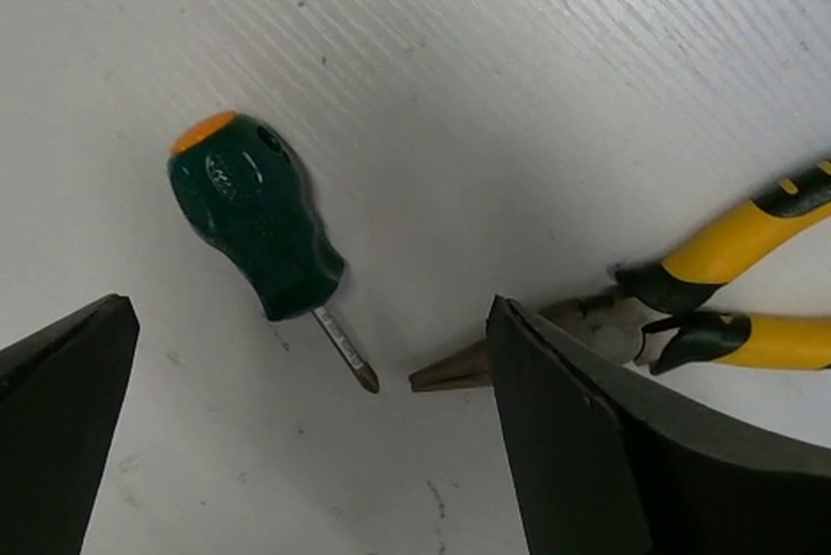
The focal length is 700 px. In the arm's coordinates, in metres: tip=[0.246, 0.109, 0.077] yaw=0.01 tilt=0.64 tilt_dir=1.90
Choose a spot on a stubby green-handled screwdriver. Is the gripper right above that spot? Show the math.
Stubby green-handled screwdriver: at (238, 179)
Going straight down, the gripper lands at: (369, 231)
Gap right in the picture ≈ -0.031 m
Gap up in the picture ≈ 0.019 m
Picture right, in the arm's axes = (cos(yaw), sin(yaw)) = (cos(0.01), sin(0.01)) = (1.000, 0.010)
Picture up, in the arm's axes = (-sin(yaw), cos(yaw)) = (-0.010, 1.000)
Move = gap right × picture right + gap up × picture up = -0.031 × (1.000, 0.010) + 0.019 × (-0.010, 1.000) = (-0.031, 0.019) m
Goal = tip + move = (0.246, 0.109) + (-0.031, 0.019) = (0.215, 0.128) m
Distance to move = √((-0.031)² + 0.019²) = 0.036 m
Lined up (within 0.02 m)? 0.036 ≥ 0.02, so no
